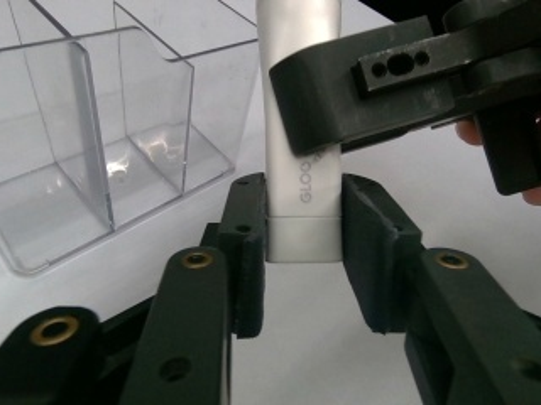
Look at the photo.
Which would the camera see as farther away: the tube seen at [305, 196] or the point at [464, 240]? the point at [464, 240]
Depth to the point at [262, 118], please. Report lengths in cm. approx. 27.6 cm
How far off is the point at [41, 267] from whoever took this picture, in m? approx. 0.165 m
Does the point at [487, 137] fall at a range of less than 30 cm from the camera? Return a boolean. true
